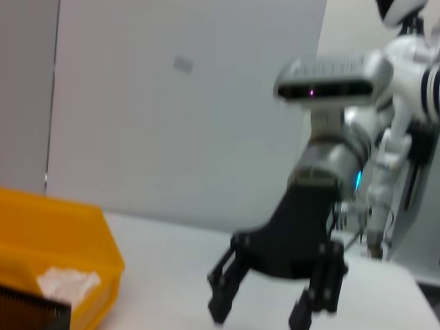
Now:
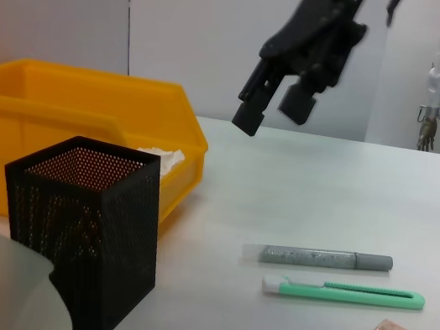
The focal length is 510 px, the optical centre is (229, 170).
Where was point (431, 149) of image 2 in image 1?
[345, 227]
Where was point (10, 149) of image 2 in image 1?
out of view
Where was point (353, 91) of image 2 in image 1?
[268, 194]
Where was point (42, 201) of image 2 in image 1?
out of view
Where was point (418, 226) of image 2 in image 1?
out of view
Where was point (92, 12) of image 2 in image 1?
[12, 116]
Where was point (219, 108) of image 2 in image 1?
[140, 207]
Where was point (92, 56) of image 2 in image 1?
[9, 159]
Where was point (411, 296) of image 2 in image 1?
out of view
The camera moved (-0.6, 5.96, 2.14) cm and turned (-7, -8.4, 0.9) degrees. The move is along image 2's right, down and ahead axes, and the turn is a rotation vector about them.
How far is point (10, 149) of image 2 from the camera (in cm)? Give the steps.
In image 1: out of view, so can't triangulate
Estimated depth ≈ 43.8 cm
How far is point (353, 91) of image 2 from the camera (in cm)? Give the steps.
In image 1: (268, 194)
Lens distortion: small
Without the rotation = (268, 194) rotated by (7, 8.4, -0.9) degrees = (345, 130)
Disparity in y = 130 - 91 = 39 px
Pixels from centre = 130 - 170 = -40 px
Depth = (focal length * move down - pixels from centre * move ahead) / disparity = (510 * 5.96 - (-40) * 2.14) / 39 = (3039.6 - (-85.6)) / 39 = 3125.2 / 39 = 80.1 cm
